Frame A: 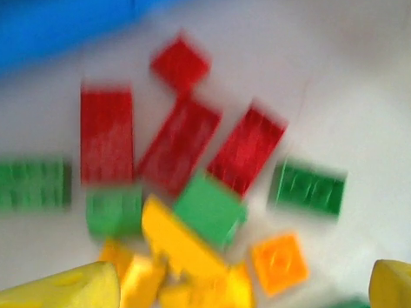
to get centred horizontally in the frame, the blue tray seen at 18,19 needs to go right.
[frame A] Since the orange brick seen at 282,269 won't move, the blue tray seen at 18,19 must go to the right in the image to meet it.
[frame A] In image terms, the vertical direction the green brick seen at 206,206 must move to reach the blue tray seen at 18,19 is up.
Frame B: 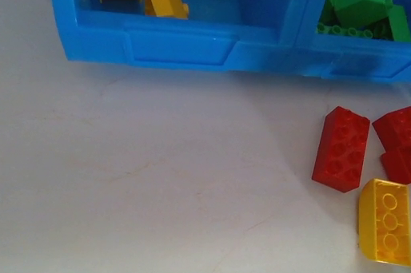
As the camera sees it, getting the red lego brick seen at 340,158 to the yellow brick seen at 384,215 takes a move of 33 mm to the right, 44 mm down and 5 mm back.
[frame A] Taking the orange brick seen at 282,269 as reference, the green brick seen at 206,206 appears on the left side in the photo.
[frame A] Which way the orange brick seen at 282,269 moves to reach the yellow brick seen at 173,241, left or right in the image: left.
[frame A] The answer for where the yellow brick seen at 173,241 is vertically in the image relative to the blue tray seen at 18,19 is down.
